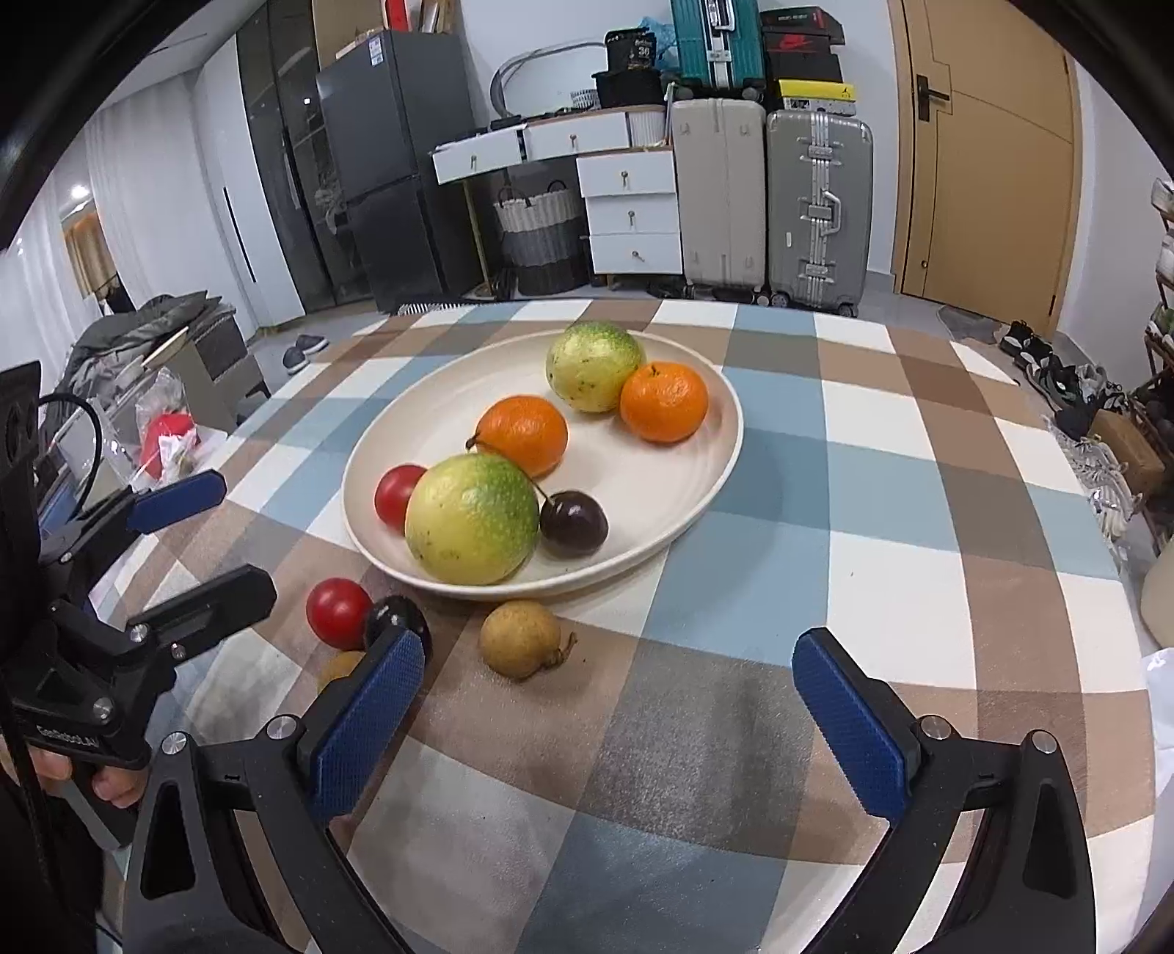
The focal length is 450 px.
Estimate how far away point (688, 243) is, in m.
1.346
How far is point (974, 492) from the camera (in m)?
0.175
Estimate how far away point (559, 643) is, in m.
0.155
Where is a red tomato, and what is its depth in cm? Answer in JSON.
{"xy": [336, 604], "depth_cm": 14.3}
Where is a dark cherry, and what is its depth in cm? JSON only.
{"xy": [572, 525], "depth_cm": 16.5}
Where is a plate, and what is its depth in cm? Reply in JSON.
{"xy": [650, 492], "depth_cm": 19.9}
